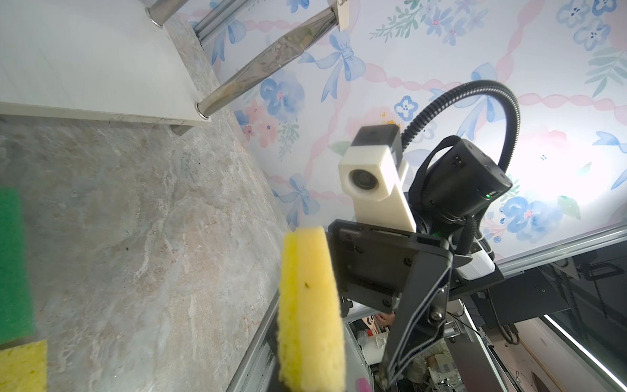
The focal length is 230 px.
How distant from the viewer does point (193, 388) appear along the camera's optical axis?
0.891 ft

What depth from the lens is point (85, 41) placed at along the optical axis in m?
0.253

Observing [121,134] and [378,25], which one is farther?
[378,25]

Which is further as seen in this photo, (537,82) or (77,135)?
(537,82)

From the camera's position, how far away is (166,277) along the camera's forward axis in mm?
297

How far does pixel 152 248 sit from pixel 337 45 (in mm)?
676

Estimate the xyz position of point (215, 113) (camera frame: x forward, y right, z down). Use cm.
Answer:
(58.8, -25.6, -19.8)

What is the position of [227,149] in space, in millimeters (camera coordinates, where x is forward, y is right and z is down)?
(576, -219, -109)

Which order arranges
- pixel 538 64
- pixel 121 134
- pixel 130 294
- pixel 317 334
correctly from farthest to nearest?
pixel 538 64, pixel 121 134, pixel 130 294, pixel 317 334

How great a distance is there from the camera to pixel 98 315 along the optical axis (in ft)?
0.712

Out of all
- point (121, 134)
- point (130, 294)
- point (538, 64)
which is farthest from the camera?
point (538, 64)

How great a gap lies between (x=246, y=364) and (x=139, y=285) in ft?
0.682

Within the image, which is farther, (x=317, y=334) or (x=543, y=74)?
(x=543, y=74)

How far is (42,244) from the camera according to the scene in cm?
20.1

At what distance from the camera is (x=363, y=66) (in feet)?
2.229

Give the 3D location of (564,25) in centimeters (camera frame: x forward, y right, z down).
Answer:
(58.0, 59.1, -37.6)

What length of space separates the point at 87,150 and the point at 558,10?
974mm

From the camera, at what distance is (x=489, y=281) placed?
0.416 metres

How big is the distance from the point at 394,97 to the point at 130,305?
28.50 inches

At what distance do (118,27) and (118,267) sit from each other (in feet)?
0.992

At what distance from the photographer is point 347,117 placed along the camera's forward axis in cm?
71.2

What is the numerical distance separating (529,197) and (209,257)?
2.774ft

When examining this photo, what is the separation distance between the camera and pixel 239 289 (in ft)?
1.370
